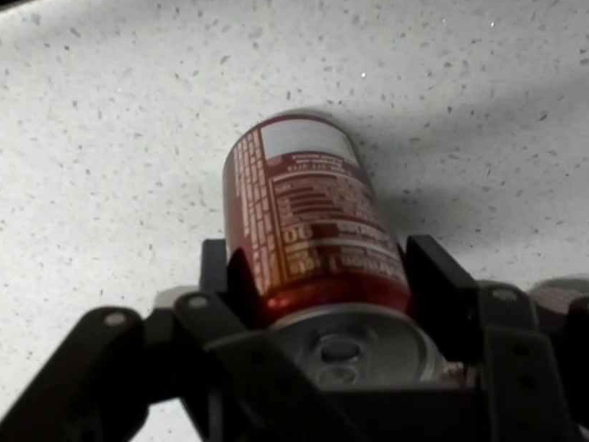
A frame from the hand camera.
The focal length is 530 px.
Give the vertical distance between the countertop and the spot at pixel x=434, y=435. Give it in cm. The spot at pixel x=434, y=435 is 14.9 centimetres above the countertop.
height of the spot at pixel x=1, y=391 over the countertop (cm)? Relative to the countertop, the height of the spot at pixel x=1, y=391 is 0.0 centimetres.
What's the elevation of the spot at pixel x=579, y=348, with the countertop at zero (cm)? Measured up from the countertop, the spot at pixel x=579, y=348 is at 11.4 centimetres.
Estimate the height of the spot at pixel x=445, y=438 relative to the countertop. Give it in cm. Relative to the countertop, the height of the spot at pixel x=445, y=438 is 14.9 centimetres.
